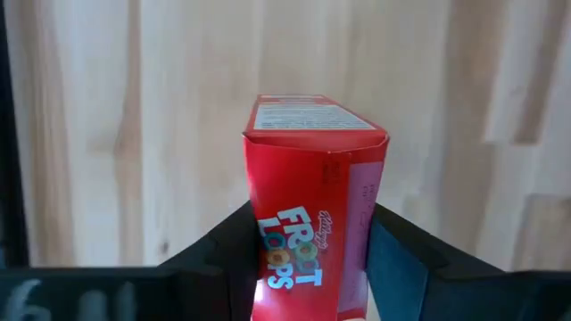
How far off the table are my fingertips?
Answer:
11.6 cm.
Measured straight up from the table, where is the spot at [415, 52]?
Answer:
0.0 cm.
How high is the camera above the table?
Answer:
22.0 cm.
